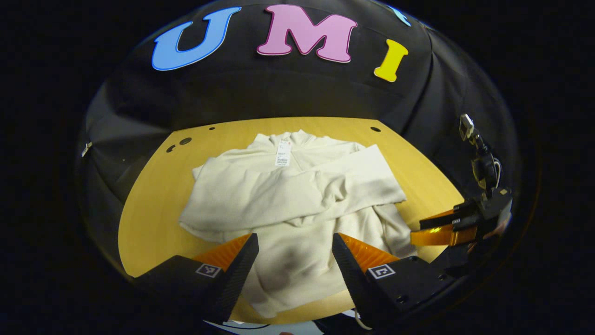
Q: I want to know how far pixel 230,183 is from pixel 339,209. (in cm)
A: The distance is about 22.7 cm.
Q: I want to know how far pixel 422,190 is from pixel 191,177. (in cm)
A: The distance is about 64.5 cm.
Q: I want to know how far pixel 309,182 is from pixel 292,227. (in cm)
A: The distance is about 10.5 cm.
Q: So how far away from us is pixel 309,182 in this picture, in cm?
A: Pixel 309,182 sits about 29.1 cm away.
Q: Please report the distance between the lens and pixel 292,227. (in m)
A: The camera is 0.233 m from pixel 292,227.
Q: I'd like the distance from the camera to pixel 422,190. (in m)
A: About 0.315 m from the camera.
